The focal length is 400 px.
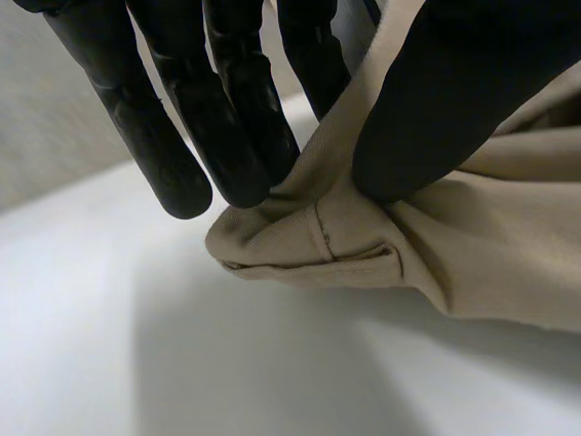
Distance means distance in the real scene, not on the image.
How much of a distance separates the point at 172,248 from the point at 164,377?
98mm

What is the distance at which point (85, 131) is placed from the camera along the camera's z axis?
1.588 feet

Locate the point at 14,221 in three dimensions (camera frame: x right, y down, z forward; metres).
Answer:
(-0.290, 0.003, 0.422)

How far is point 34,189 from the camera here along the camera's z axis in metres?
0.488

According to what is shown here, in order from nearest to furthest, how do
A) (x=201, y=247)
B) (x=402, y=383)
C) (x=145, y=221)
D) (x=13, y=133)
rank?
1. (x=402, y=383)
2. (x=201, y=247)
3. (x=145, y=221)
4. (x=13, y=133)

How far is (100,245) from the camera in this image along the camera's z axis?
0.271 metres

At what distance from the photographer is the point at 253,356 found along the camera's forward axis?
0.135 m

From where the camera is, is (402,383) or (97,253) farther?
(97,253)

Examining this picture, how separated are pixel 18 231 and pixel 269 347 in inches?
13.60

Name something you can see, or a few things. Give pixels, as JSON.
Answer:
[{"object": "cloth", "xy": [321, 237]}]

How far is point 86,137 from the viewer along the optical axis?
1.597ft

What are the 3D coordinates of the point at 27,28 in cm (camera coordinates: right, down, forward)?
(-28.5, -20.6, 43.0)

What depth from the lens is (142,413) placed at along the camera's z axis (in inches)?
5.05

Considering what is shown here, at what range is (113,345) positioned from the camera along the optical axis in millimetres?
165

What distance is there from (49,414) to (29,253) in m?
0.205

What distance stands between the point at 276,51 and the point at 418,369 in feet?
1.595

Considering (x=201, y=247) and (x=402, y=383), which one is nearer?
(x=402, y=383)

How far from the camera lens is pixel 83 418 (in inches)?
5.32
